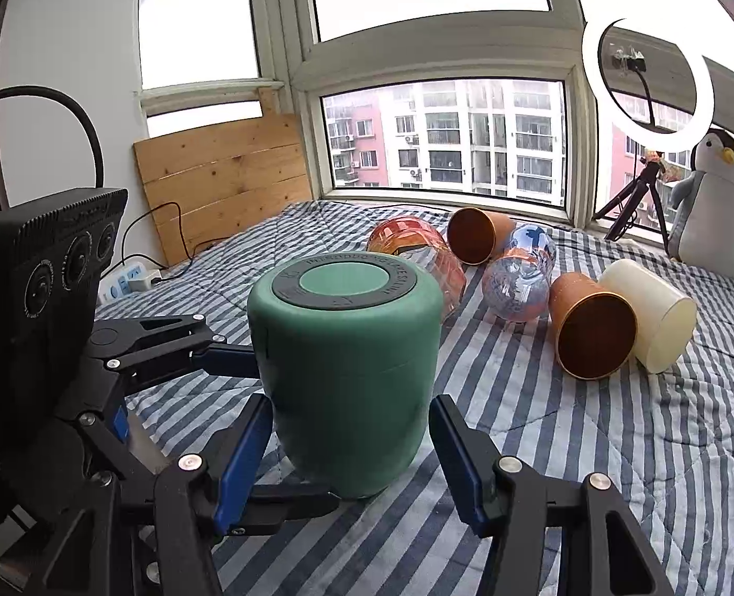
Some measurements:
The striped quilt at <609, 449> has a depth from the camera of 15 cm.
From the lens, point <258, 575> is about 11 cm away.
Measured from the camera, the closer of the green cup at <344, 377> and point <111, 117> is the green cup at <344, 377>.
The camera's distance to point <326, 109> comes out to 79 cm.
The additional distance from the camera to point <158, 263>, beyond point <285, 445>, is 42 cm.
